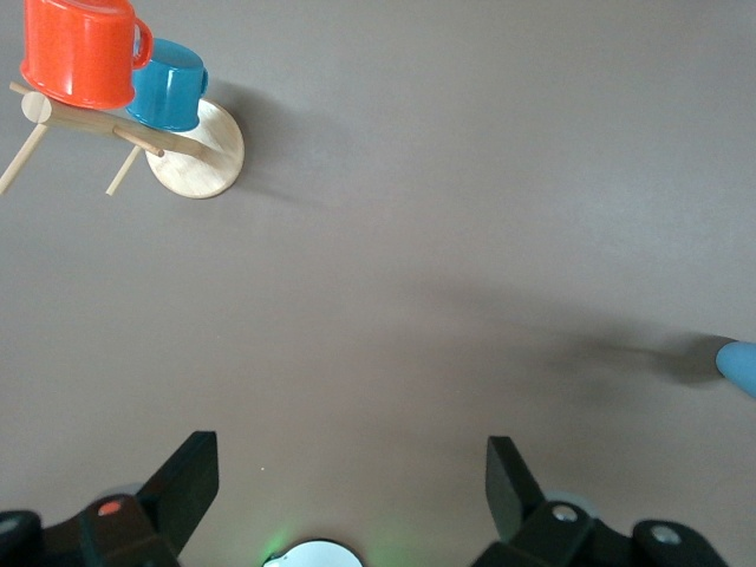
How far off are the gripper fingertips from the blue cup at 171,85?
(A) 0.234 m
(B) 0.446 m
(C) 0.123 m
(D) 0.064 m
(B)
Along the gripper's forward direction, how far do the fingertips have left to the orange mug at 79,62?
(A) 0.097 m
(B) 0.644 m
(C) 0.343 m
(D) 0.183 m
(D)
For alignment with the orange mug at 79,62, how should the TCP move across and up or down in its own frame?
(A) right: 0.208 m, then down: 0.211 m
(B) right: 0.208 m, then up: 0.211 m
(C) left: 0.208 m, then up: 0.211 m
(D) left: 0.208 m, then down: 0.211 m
(C)
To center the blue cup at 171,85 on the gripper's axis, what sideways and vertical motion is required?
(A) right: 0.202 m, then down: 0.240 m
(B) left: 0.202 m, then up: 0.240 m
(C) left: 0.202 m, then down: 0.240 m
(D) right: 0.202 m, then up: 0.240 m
(B)
